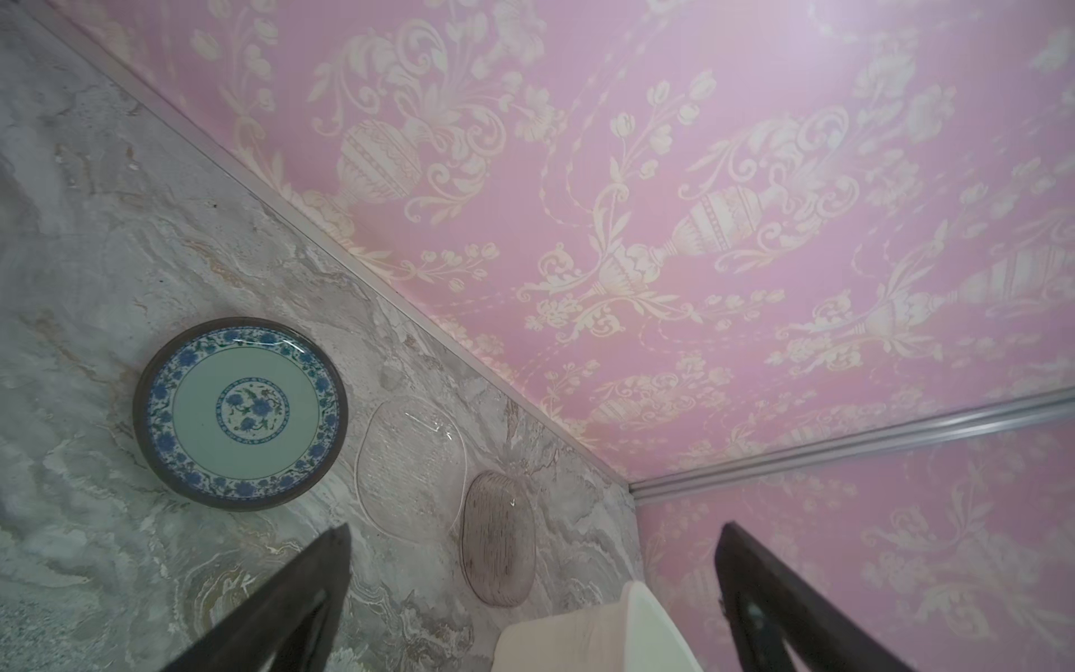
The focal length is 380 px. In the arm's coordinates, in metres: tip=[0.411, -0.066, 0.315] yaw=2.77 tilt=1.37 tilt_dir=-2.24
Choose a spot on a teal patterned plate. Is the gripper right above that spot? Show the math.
Teal patterned plate: pixel (239, 412)
Where the gripper would land: (119, 634)
Offset right in the image ≈ -0.003 m
Offset up in the image ≈ 0.137 m
Image right, in the arm's axes = (cos(yaw), sin(yaw)) = (cos(2.77), sin(2.77)) = (-0.932, 0.363)
Image up, in the arm's axes = (-sin(yaw), cos(yaw)) = (-0.363, -0.932)
Move = offset right × image right + offset up × image up = -0.003 × (-0.932, 0.363) + 0.137 × (-0.363, -0.932) = (-0.047, -0.129) m
Goal = tip + move = (0.411, -0.066) + (-0.047, -0.129) = (0.364, -0.195) m
Distance to move = √((-0.047)² + (-0.129)²) = 0.137 m
Lined up (within 0.02 m)? 0.137 ≥ 0.02, so no
